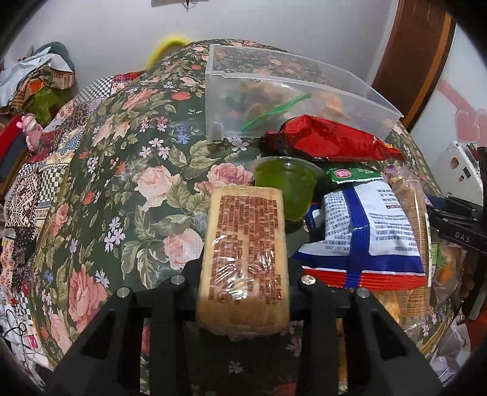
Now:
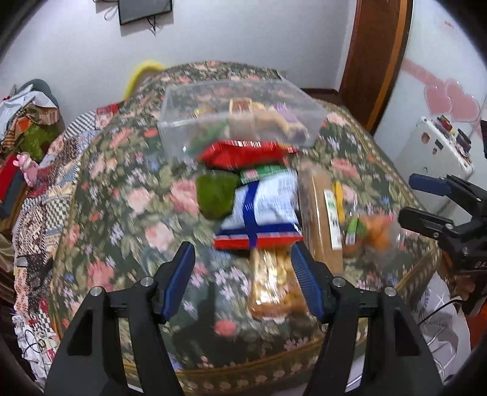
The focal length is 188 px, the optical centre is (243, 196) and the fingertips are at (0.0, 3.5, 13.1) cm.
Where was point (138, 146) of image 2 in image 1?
[161, 109]
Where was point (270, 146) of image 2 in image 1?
[371, 139]
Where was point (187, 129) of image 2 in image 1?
[244, 93]
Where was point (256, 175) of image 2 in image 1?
[350, 176]
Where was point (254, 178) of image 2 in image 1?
[349, 181]
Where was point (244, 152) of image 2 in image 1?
[340, 139]
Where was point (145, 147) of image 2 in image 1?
[172, 112]
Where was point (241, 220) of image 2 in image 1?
[345, 244]
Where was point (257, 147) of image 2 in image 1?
[357, 138]
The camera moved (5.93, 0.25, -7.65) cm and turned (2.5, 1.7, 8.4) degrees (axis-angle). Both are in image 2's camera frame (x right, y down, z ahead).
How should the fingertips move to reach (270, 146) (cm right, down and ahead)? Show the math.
In image 1: (371, 139)
Lens distortion: too large to triangulate
Depth ≈ 19.6 cm
Right of the camera ≈ 2.9 cm
Down from the camera ≈ -5.5 cm
From the fingertips = (right, down, depth) - fingertips = (2.9, -5.5, 19.6) - (0.0, 3.5, 13.1) = (2.9, -9.0, 6.5) cm
If I closed now, would that point be between the fingertips? no
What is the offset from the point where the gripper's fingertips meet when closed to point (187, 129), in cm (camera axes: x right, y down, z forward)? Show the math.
In image 1: (244, 93)
Lens distortion: too large to triangulate
Depth ≈ 22.2 cm
Right of the camera ≈ -7.2 cm
Down from the camera ≈ -8.6 cm
From the fingertips = (right, down, depth) - fingertips = (-7.2, -8.6, 22.2) - (0.0, 3.5, 13.1) = (-7.2, -12.1, 9.1) cm
If I closed now, would that point be between the fingertips? no
